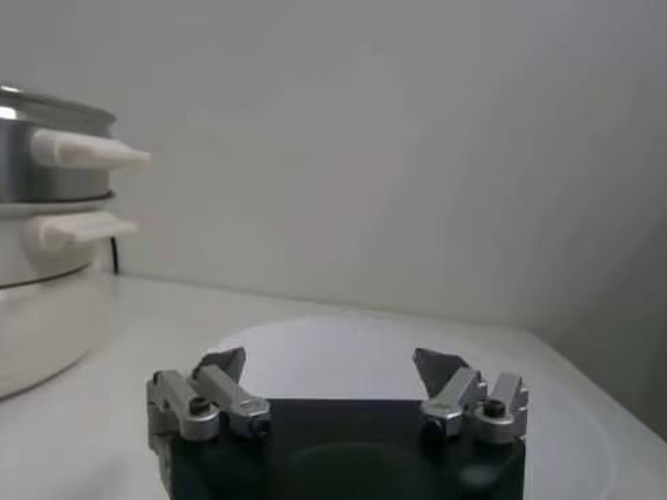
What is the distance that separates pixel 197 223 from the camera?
0.653 meters

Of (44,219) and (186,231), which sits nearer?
(44,219)

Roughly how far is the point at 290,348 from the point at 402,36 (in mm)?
436

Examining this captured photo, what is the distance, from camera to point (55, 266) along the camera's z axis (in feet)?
1.058

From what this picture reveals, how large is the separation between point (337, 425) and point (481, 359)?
0.364 metres

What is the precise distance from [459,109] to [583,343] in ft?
1.259

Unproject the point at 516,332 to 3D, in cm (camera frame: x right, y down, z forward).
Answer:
(26.1, 11.8, 64.9)

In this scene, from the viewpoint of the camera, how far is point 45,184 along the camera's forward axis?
299 mm

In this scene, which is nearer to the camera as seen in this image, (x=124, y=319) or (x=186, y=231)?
(x=124, y=319)

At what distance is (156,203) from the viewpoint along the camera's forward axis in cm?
65.1

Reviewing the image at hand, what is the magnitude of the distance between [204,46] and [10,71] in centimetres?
29.8

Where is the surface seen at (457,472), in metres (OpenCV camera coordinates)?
(0.036, 0.064, 0.130)

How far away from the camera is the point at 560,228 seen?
2.084 ft

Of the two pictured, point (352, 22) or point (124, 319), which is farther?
point (352, 22)

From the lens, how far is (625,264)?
64.1 centimetres

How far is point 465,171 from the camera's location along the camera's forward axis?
0.626 m

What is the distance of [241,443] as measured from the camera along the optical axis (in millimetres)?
137
